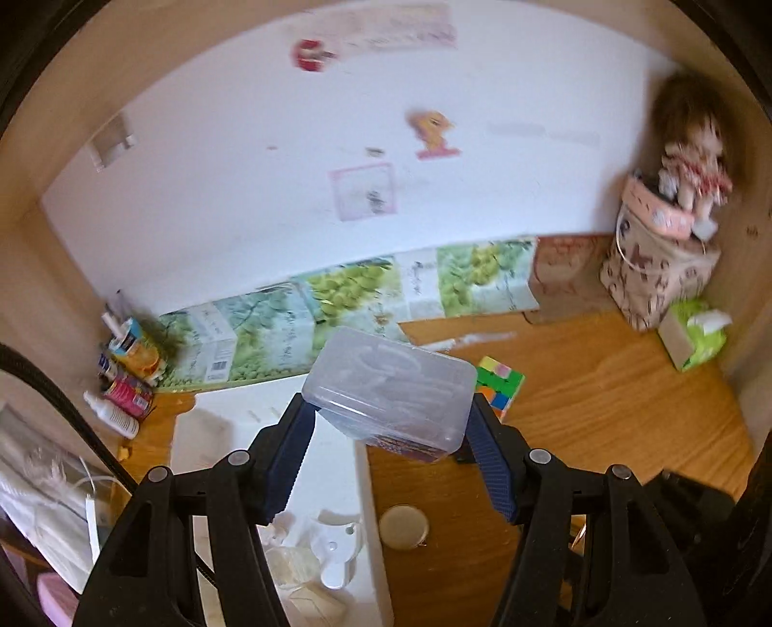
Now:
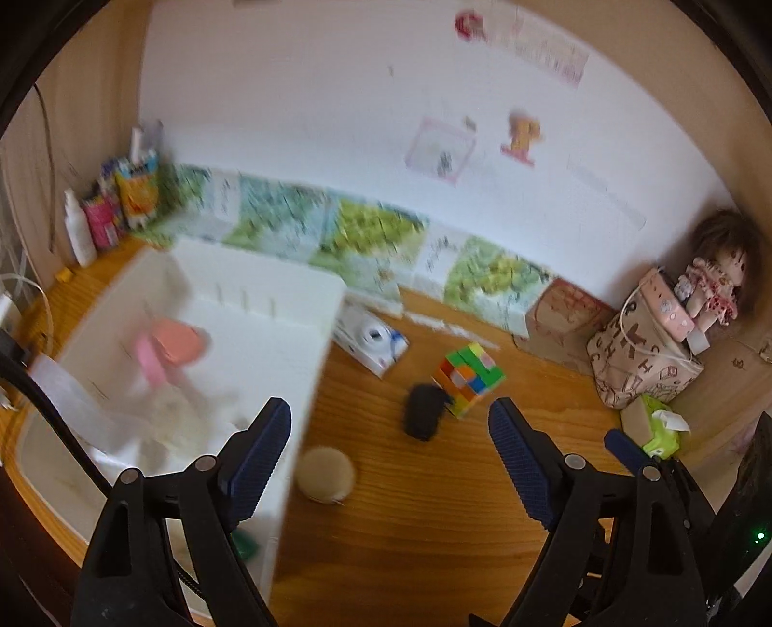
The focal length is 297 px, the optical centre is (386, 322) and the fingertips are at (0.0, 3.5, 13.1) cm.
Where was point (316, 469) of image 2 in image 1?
[394, 527]
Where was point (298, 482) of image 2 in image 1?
[385, 542]
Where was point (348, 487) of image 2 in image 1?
[425, 530]
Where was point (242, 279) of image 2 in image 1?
[264, 401]
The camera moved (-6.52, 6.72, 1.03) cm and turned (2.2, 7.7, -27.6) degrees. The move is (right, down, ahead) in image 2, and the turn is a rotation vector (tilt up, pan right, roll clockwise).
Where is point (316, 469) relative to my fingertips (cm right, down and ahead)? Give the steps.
Same point in image 1: (394, 527)
Lens distortion: too large to triangulate
Depth ≈ 22.9 cm
Right of the camera ≈ -6.0 cm
Down from the camera ≈ 12.6 cm
Offset = (right, down, depth) - fingertips = (-6.0, 12.6, 22.9) - (0.0, 3.5, 13.1) = (-6.0, 9.1, 9.8) cm
Between the fingers? no
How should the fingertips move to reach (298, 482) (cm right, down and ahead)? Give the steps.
Same point in image 1: (385, 542)
Lens distortion: too large to triangulate
Depth ≈ 21.8 cm
Right of the camera ≈ -7.5 cm
Down from the camera ≈ 13.5 cm
Offset = (right, down, depth) - fingertips = (-7.5, 13.5, 21.8) - (0.0, 3.5, 13.1) = (-7.5, 10.0, 8.7) cm
Between the fingers? no
